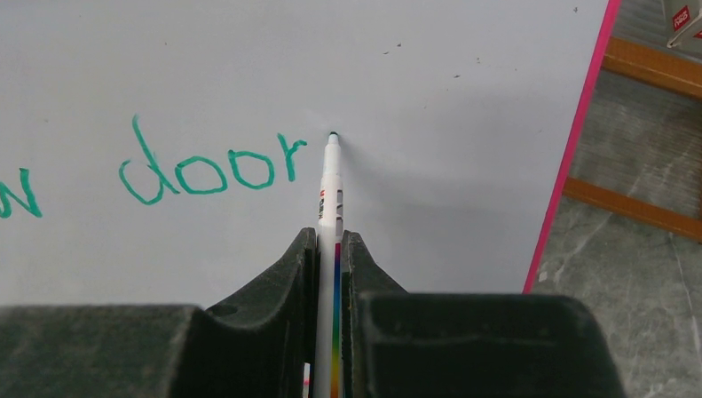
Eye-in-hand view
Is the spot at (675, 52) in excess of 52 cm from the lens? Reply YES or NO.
NO
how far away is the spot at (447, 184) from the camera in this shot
The depth is 21.0 cm.
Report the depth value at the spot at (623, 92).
Roughly 45.3 cm from the viewpoint.
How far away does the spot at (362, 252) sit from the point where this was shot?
Depth: 12.1 cm.
